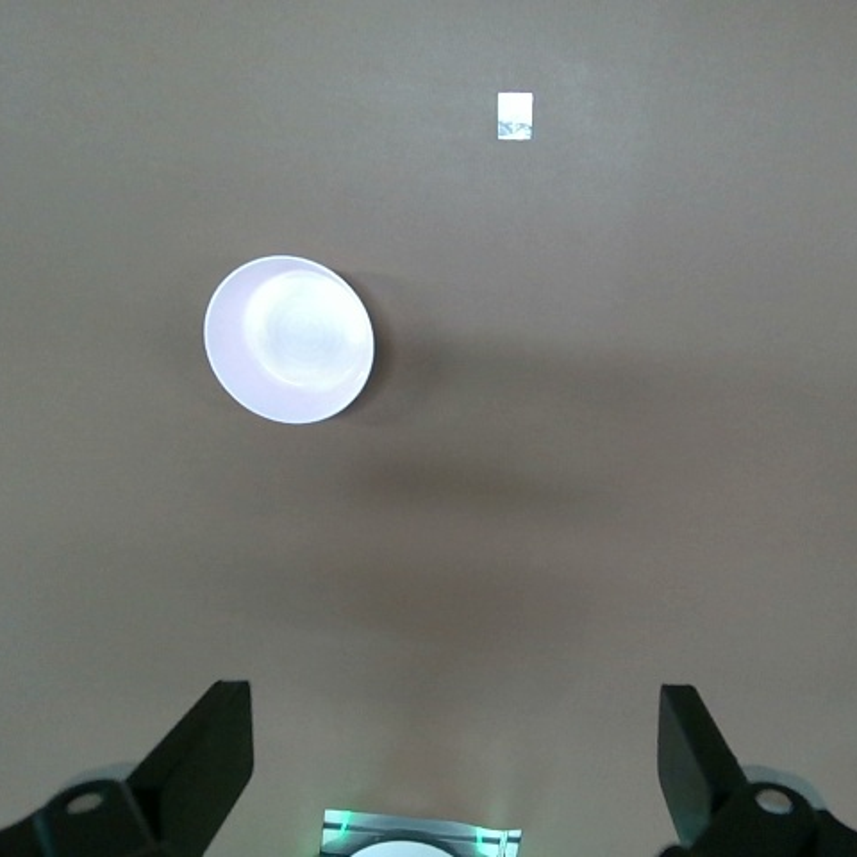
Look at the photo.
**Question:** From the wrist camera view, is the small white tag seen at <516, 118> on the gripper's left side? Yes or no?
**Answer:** no

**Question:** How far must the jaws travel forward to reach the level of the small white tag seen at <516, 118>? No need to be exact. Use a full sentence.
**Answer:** The small white tag seen at <516, 118> lies ahead of the gripper tips, along the gripper axis, by 13 in.

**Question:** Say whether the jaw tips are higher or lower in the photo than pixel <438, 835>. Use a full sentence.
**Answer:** In the photo, the jaw tips appear higher than pixel <438, 835>.

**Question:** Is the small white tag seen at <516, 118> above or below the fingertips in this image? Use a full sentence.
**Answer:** In the image, the small white tag seen at <516, 118> is above the fingertips.

